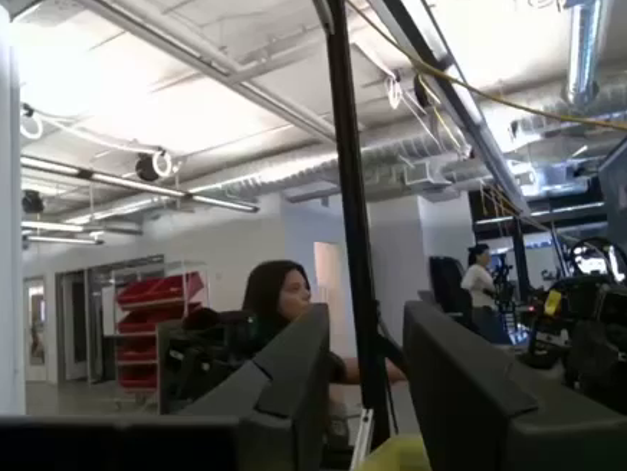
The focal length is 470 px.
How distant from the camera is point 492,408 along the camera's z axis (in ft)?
0.206

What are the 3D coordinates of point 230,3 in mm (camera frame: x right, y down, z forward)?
(-488, -1375, 2785)

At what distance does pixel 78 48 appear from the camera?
3.008m

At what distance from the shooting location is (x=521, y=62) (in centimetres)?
348.3

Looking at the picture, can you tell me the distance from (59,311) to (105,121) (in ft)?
8.792

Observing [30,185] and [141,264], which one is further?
[141,264]

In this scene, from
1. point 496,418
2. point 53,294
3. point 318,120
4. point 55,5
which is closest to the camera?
point 496,418

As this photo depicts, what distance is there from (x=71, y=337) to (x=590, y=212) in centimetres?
602.8

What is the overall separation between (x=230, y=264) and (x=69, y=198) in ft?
6.556

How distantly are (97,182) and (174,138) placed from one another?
0.975 metres

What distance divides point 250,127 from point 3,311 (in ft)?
8.738

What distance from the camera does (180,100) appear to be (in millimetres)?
3761

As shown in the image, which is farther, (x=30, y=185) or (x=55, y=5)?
(x=30, y=185)

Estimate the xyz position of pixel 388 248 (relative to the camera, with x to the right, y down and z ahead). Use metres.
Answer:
(0.897, 0.154, 5.495)

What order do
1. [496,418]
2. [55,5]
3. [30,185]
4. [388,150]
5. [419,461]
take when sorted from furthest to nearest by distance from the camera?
[30,185] → [388,150] → [55,5] → [419,461] → [496,418]

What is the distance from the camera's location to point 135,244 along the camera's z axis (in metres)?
5.713

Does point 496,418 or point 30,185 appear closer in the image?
point 496,418

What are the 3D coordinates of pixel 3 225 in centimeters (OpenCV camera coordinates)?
(-148.6, -4.8, 226.9)

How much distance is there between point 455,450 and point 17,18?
3367 millimetres

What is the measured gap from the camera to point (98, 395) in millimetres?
5084

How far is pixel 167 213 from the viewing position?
226.95 inches

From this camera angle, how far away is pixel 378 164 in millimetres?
4939

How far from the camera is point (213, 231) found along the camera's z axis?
573.6cm
